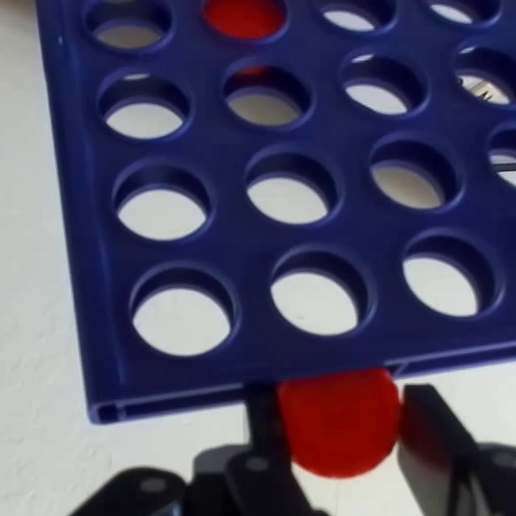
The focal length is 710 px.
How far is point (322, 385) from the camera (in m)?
0.166
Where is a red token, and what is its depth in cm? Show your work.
Position in the image: (339, 408)
Edges: (335, 375), (350, 477)
Apparent size = sqrt((350 - 335)^2 + (477 - 375)^2) = 103 px
Real size: about 2.4 cm
Distance from the camera = focal length * real size / apparent size = 710 * 2.4 / 103 = 16.5 cm
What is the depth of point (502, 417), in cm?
58.4
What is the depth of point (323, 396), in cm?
16.4
